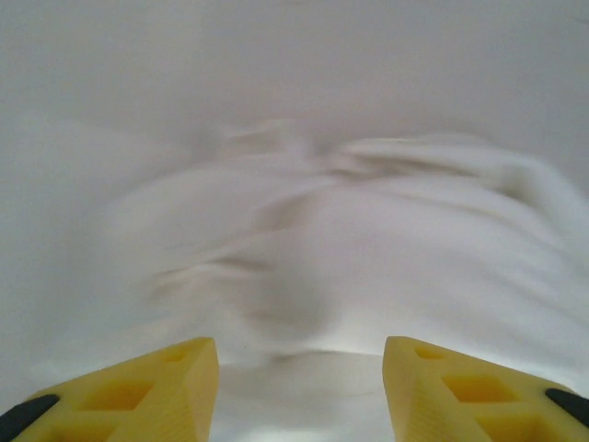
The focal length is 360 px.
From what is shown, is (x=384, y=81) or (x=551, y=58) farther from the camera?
(x=551, y=58)

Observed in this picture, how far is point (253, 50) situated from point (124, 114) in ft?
0.278

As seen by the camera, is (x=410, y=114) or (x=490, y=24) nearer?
(x=410, y=114)

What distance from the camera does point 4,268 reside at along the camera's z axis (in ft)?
0.554

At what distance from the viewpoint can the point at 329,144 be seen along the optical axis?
0.234 meters

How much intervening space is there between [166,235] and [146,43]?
10.5 centimetres

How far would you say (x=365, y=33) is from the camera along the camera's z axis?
0.813ft

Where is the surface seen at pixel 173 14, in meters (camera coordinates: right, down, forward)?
(-0.068, -0.116, 0.202)

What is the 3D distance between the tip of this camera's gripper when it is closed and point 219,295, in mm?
106

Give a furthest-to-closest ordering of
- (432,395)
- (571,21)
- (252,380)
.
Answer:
1. (571,21)
2. (252,380)
3. (432,395)

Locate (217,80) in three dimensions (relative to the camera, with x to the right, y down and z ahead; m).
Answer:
(-0.045, -0.081, 0.209)

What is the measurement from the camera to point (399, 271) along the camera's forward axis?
0.625ft

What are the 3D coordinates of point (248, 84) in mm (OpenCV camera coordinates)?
(-28, -81, 216)

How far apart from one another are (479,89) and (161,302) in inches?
10.91

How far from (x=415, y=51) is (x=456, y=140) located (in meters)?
0.073

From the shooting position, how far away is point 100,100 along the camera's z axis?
0.187 meters

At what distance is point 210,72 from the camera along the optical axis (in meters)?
0.208

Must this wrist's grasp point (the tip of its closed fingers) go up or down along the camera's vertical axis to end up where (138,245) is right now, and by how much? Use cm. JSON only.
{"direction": "up", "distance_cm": 2.2}

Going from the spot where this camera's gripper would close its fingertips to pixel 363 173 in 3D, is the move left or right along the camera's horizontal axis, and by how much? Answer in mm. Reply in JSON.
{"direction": "right", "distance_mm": 42}

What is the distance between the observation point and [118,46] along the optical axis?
191 millimetres

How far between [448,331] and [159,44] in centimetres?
21.9

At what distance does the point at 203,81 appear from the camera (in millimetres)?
206

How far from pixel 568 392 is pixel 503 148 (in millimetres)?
271

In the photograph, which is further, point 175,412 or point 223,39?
point 223,39

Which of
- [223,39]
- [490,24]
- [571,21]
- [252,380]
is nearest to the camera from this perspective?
[252,380]

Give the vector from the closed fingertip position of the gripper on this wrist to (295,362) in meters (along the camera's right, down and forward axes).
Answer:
(-0.001, 0.038, 0.092)

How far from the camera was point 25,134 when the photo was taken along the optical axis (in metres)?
0.174
